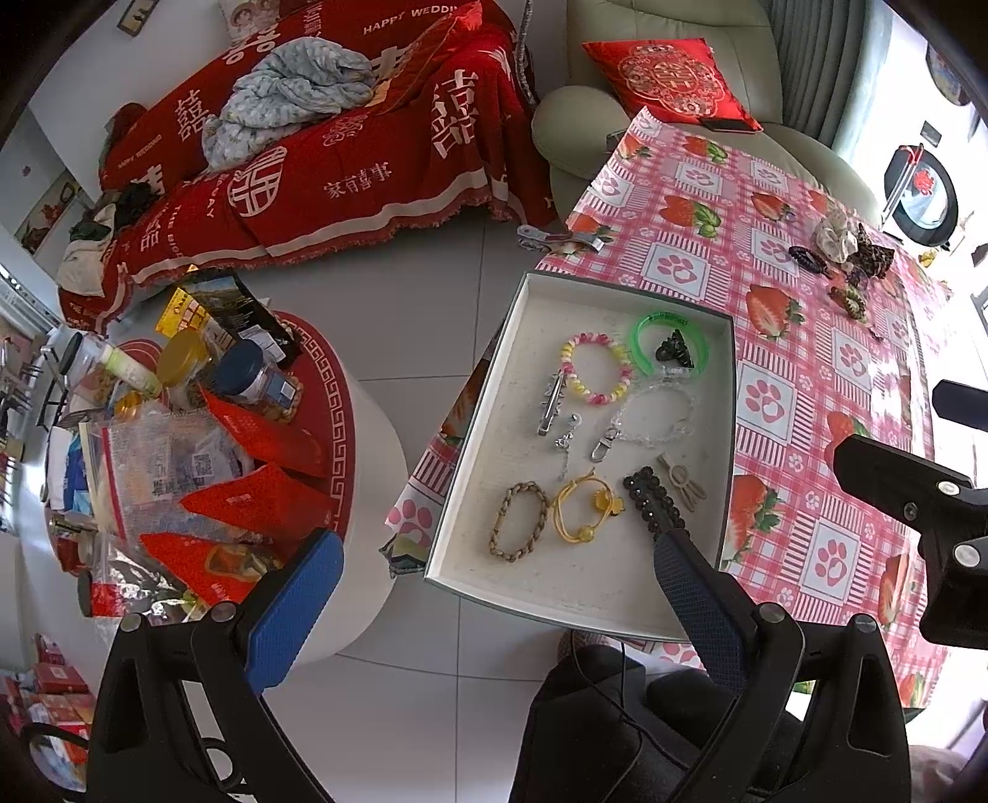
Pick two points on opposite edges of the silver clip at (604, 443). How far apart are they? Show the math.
True size ≈ 3.5 cm
Edges: (593, 462), (615, 427)
Size in the image = √((615 - 593)² + (462 - 427)²) = 41 px
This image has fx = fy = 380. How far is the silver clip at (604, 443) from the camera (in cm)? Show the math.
Distance from the camera = focal length · true size / size in the image = 380 · 3.5 / 41 = 32.4 cm
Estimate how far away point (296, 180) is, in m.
0.879
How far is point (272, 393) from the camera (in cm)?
53.0
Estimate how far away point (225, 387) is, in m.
0.470
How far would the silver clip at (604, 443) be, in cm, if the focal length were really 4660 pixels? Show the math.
Distance from the camera = focal length · true size / size in the image = 4660 · 3.5 / 41 = 397.8 cm
